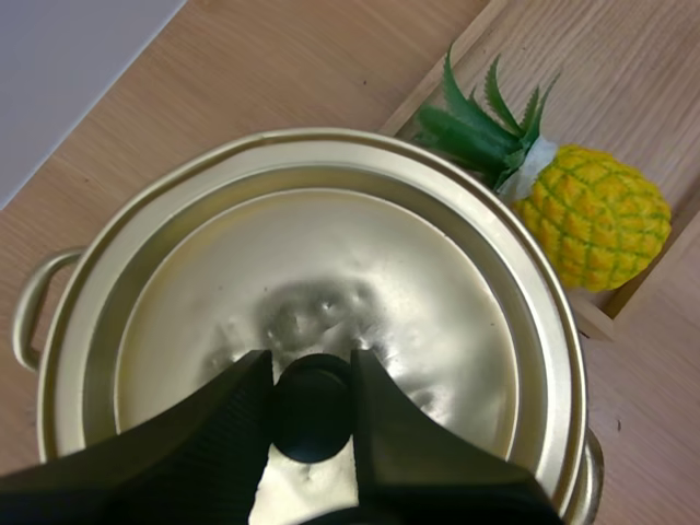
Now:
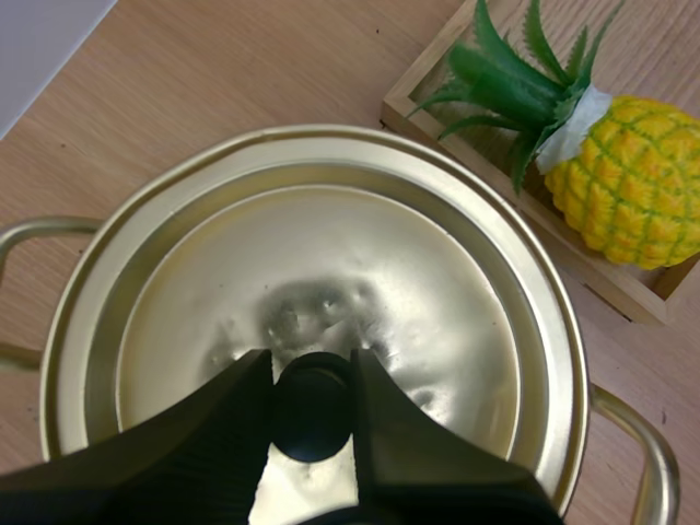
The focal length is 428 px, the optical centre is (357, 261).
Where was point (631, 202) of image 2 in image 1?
[574, 236]
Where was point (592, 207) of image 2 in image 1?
[543, 239]
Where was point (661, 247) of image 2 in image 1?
[600, 274]
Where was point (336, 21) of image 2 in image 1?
[328, 74]
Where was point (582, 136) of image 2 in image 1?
[533, 179]
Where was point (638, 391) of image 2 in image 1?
[595, 400]
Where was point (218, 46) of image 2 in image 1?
[224, 94]
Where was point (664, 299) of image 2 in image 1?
[612, 318]
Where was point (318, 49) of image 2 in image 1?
[312, 98]
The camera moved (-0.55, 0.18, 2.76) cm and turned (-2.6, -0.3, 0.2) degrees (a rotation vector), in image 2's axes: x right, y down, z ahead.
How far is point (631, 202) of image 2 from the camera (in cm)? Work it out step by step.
Same point in image 1: (574, 236)
Lens distortion: small
Corrected for the turn = (574, 236) rotated by (2.6, 0.3, -0.2) degrees = (578, 216)
Disparity in x = 578 − 631 = -53 px
Pixels from centre = 578 − 357 = 221 px
Depth = (focal length × move right − pixels from centre × move ahead) / disparity = (428 × (-0.55) − 221 × 2.76) / (-53) = (-235.4 − 609.96) / (-53) = -845.36 / (-53) = 16.0 cm
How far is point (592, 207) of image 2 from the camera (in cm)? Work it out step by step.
Same point in image 1: (543, 239)
Lens distortion: small
Corrected for the turn = (543, 239) rotated by (2.6, 0.3, -0.2) degrees = (546, 219)
Disparity in x = 546 − 592 = -46 px
Pixels from centre = 546 − 357 = 189 px
Depth = (focal length × move right − pixels from centre × move ahead) / disparity = (428 × (-0.55) − 189 × 2.76) / (-46) = (-235.4 − 521.64) / (-46) = -757.04 / (-46) = 16.5 cm
